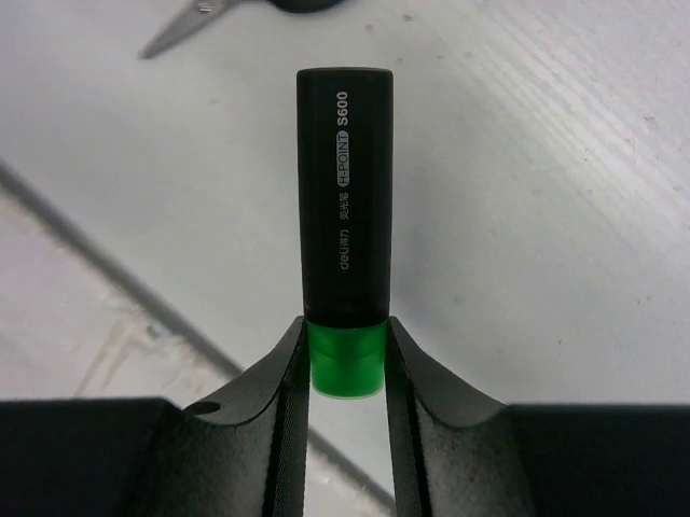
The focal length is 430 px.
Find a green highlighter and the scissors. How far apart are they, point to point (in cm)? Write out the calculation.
Green highlighter: pixel (343, 102), depth: about 10.1 cm
Scissors: pixel (197, 18), depth: about 18.2 cm
Difference across the image: about 9.4 cm
Depth difference = 18.2 - 10.1 = 8.1 cm
Straight-line distance = sqrt(difference across the image^2 + depth difference^2) = sqrt(9.4^2 + 8.1^2) = 12.4 cm
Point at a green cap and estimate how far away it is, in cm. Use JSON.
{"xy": [348, 355], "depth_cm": 12.6}
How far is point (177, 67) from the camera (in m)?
0.191
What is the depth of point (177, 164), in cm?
20.6
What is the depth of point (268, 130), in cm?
19.2
